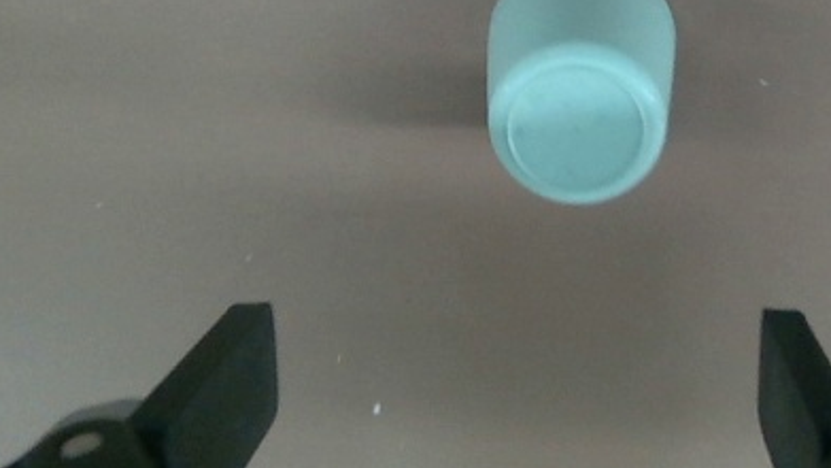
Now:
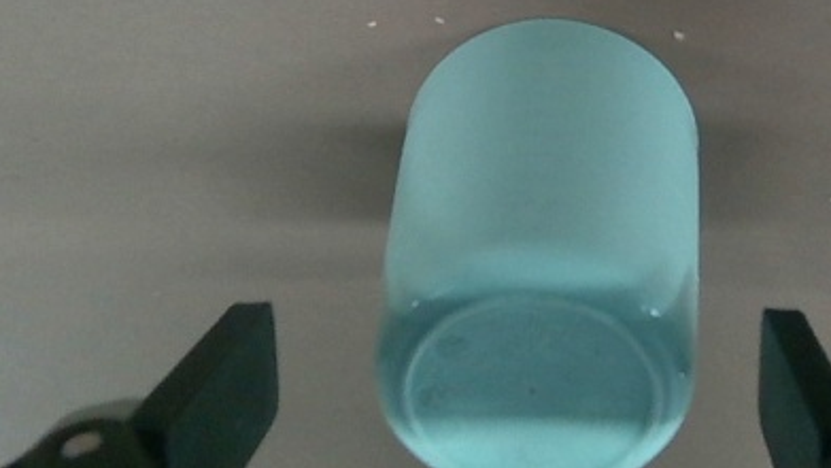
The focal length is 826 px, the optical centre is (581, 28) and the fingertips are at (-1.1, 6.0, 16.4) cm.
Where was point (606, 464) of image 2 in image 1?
[615, 174]
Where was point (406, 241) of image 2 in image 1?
[500, 56]
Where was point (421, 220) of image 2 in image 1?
[507, 46]
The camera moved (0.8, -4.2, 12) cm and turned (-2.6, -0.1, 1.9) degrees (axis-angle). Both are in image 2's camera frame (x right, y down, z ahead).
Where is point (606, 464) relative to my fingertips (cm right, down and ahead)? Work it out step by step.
In image 1: (615, 174)
Lens distortion: small
Without the rotation = (615, 174) rotated by (2.6, 0.1, -1.9) degrees = (620, 134)
Shift in y = 134 − 464 = -330 px
Pixels from centre = 134 − 28 = 106 px
Depth = (focal length × move down − pixels from centre × move ahead) / shift = (826 × (-4.2) − 106 × 12) / (-330) = (-3469.2 − 1272) / (-330) = -4741.2 / (-330) = 14.4 cm
Right of the camera = (x − centre x) × depth / focal length = (606 − 581) × 14.4 / 826 = 0.4 cm
Down from the camera = (y − centre y) × depth / focal length = (464 − 28) × 14.4 / 826 = 7.6 cm
From the fingertips = (right, down, depth) − fingertips = (0.4, 7.6, 14.4) − (-1.1, 6.0, 16.4) = (1.5, 1.6, -2.0) cm
Would closing now pinch that exact spot? maybe
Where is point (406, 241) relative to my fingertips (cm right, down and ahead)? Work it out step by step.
In image 1: (500, 56)
Lens distortion: small
Without the rotation = (500, 56) rotated by (2.6, 0.1, -1.9) degrees = (502, 21)
Shift in y = 21 − 241 = -220 px
Pixels from centre = 21 − 28 = -7 px
Depth = (focal length × move down − pixels from centre × move ahead) / shift = (826 × (-4.2) − (-7) × 12) / (-220) = (-3469.2 − (-84)) / (-220) = -3385.2 / (-220) = 15.4 cm
Right of the camera = (x − centre x) × depth / focal length = (406 − 581) × 15.4 / 826 = -3.3 cm
Down from the camera = (y − centre y) × depth / focal length = (241 − 28) × 15.4 / 826 = 4.0 cm
From the fingertips = (right, down, depth) − fingertips = (-3.3, 4.0, 15.4) − (-1.1, 6.0, 16.4) = (-2.2, -2.0, -1.0) cm
Would closing now pinch that exact spot? no
